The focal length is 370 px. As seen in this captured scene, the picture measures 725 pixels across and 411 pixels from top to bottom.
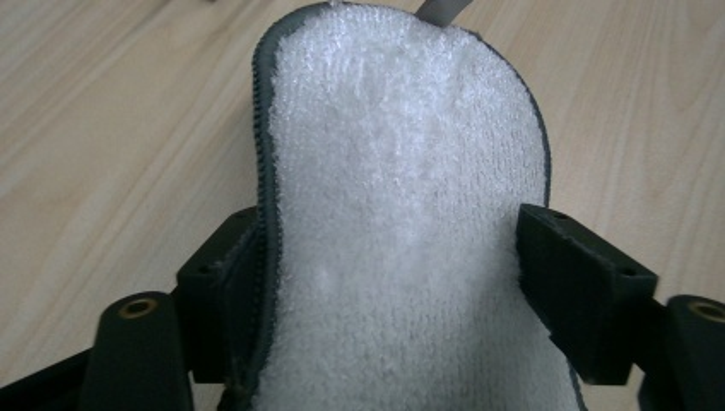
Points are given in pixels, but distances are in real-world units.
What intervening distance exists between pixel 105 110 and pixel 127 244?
0.05 m

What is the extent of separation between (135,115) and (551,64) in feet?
0.51

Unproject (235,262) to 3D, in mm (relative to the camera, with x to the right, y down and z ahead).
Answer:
(-25, 11, 71)

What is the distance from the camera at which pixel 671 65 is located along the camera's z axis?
0.15m

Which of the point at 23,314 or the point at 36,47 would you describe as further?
the point at 36,47

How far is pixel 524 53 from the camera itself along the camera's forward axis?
146 millimetres

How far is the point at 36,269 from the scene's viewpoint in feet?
0.36

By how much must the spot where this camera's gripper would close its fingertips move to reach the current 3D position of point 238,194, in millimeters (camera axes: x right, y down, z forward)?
(-50, -11, 8)

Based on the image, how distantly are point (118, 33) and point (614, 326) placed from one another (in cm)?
17.9

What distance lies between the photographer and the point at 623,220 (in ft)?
0.41

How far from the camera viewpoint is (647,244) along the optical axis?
123 millimetres

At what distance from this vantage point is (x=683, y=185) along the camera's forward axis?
13.1 cm

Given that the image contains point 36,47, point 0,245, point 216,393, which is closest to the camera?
point 216,393

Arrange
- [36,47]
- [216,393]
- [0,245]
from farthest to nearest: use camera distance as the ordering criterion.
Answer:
[36,47], [0,245], [216,393]

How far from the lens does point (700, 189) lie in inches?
5.15

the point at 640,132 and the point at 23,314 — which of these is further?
the point at 640,132

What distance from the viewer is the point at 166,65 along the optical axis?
0.447 feet

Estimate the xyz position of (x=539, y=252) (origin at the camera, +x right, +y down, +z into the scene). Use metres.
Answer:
(0.041, 0.011, 0.087)

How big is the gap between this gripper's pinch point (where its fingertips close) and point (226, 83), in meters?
0.08

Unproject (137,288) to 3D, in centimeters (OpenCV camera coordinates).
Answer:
(-6.8, 2.5, 11.1)

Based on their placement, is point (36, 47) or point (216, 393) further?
point (36, 47)

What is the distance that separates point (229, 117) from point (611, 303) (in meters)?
0.12

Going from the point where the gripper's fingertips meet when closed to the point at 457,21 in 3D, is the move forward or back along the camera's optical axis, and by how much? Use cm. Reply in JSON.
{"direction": "forward", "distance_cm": 3.6}

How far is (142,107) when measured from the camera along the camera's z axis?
130 millimetres

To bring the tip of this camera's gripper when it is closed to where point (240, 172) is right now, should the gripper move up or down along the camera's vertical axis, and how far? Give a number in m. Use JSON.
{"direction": "up", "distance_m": 0.019}

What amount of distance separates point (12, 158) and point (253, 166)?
0.08 metres

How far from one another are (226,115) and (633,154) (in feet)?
0.48
